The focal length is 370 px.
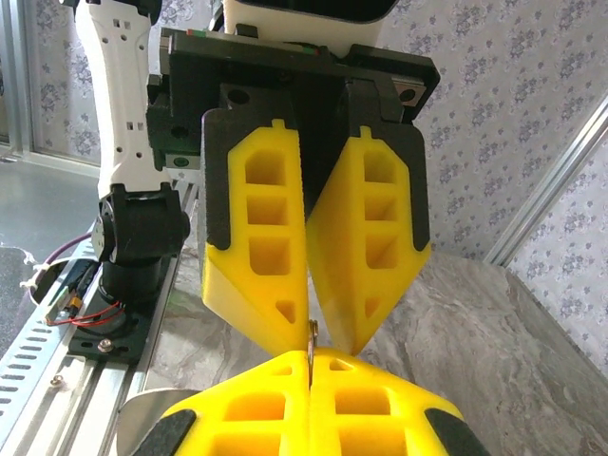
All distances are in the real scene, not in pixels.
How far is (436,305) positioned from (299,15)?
2.001 ft

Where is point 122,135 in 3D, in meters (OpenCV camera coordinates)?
(-0.183, -0.093, 0.369)

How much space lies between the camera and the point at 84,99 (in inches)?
24.49

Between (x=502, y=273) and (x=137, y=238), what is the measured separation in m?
0.78

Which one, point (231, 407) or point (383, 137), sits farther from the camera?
point (383, 137)

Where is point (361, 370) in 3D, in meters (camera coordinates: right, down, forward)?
(0.012, 0.030, 0.079)

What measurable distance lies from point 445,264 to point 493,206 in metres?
0.19

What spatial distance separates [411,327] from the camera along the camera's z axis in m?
0.57

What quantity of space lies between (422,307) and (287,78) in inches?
22.95

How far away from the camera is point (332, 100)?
4.79 inches

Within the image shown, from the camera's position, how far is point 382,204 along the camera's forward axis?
4.31 inches

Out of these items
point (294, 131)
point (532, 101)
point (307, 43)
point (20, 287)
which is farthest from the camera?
point (532, 101)

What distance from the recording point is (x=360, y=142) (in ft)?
0.36

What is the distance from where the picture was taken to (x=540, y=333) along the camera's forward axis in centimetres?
67.7

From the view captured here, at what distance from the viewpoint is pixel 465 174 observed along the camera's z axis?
786 mm

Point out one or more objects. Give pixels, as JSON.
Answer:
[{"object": "thin keyring", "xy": [311, 334]}]

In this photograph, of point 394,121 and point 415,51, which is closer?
point 394,121

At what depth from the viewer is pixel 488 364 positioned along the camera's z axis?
1.840 ft
